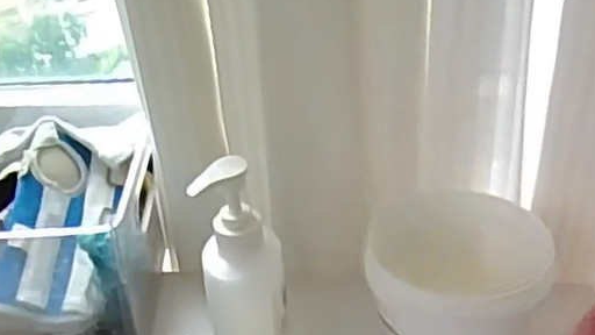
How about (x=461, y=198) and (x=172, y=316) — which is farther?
(x=172, y=316)

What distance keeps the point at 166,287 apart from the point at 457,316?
26.4 cm

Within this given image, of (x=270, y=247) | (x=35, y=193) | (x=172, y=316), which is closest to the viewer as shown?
(x=270, y=247)

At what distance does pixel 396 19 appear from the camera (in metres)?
0.53

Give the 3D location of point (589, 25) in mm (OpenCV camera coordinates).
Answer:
(189, -92, 517)

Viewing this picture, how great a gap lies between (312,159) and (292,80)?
0.07 m

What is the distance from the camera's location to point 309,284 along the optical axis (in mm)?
683

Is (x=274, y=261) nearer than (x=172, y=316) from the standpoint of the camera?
Yes

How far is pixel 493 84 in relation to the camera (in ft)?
1.81

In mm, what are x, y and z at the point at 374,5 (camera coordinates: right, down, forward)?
(52, -110, 528)

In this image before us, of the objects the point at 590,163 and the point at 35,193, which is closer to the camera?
the point at 590,163

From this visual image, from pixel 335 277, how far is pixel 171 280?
0.501 feet

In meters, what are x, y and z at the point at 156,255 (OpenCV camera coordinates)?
(-0.131, 0.082, 0.709)

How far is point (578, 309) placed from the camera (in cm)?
58.0

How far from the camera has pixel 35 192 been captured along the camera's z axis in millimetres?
646

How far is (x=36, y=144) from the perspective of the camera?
2.168 ft

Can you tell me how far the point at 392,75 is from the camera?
56.1cm

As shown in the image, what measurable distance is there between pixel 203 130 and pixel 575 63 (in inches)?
10.90

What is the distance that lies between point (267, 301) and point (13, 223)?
0.810 ft

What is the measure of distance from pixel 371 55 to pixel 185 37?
0.436 feet

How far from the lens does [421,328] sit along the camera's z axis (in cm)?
57.8

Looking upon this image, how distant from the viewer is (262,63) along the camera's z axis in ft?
1.81

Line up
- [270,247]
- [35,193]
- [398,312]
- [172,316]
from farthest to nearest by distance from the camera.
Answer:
[172,316], [35,193], [398,312], [270,247]
